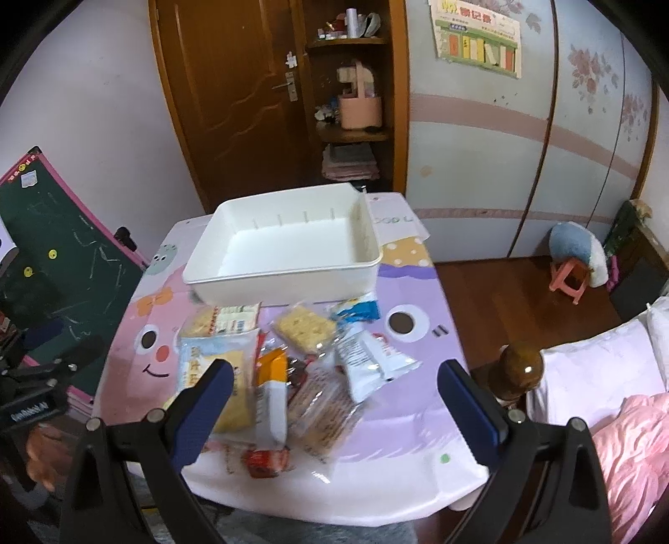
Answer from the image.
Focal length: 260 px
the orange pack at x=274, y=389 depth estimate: 10.7 inches
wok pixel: no wok in view
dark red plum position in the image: not in view
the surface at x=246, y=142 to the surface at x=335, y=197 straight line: 49.4 inches
